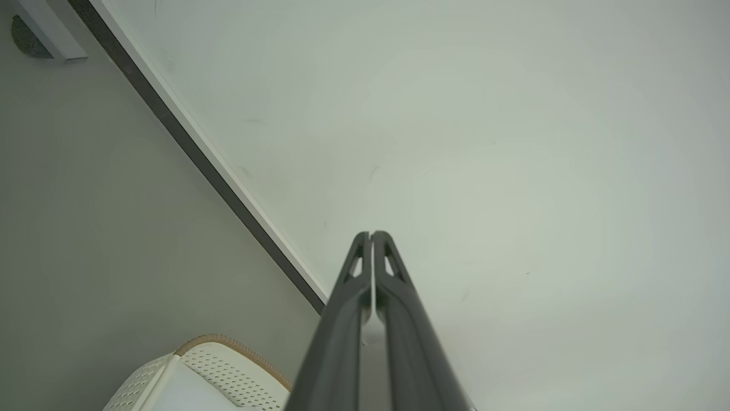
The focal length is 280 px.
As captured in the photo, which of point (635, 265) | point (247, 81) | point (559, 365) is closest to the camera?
point (247, 81)

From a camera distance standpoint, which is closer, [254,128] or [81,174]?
[81,174]

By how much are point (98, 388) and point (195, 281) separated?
0.217m

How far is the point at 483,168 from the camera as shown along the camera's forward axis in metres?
0.560

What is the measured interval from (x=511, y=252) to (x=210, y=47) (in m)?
0.769

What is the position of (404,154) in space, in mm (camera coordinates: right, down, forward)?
(80, -129, 567)

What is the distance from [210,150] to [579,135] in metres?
0.748

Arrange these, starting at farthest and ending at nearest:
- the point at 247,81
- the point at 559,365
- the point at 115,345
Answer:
the point at 559,365 → the point at 247,81 → the point at 115,345

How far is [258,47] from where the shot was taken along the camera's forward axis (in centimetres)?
49.6

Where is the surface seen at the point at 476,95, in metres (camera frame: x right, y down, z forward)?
(0.200, -0.222, 0.493)

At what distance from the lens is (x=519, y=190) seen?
1.882ft

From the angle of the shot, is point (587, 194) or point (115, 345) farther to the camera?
point (587, 194)

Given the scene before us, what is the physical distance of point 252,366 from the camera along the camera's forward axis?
439 millimetres

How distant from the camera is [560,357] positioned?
32.28 inches

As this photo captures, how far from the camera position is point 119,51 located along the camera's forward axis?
0.514 metres

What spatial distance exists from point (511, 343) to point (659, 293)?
0.387 m

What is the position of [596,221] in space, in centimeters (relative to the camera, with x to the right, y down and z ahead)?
(50.0, 0.7, 58.5)

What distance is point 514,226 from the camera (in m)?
0.618

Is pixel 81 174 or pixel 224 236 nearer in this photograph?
pixel 81 174

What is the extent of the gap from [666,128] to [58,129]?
104.2 centimetres

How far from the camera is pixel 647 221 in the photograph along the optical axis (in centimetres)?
56.8

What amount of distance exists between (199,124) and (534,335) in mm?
1024

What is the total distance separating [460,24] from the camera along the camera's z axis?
1.449 feet
